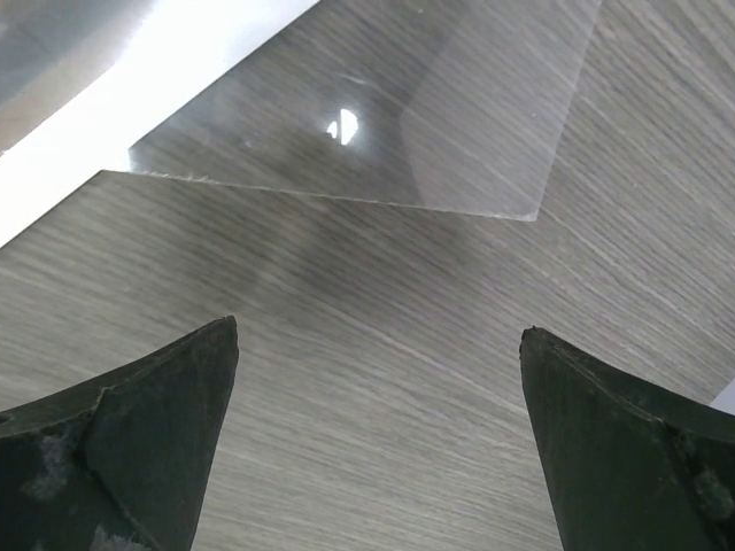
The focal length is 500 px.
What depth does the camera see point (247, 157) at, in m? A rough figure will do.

0.15 m.

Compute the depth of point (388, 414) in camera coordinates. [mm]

194 mm.

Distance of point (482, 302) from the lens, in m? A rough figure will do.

0.18 m.

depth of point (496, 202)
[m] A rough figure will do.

0.17 m.

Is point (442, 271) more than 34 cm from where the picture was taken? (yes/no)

No.

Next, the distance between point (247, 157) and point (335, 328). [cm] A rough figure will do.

6 cm.

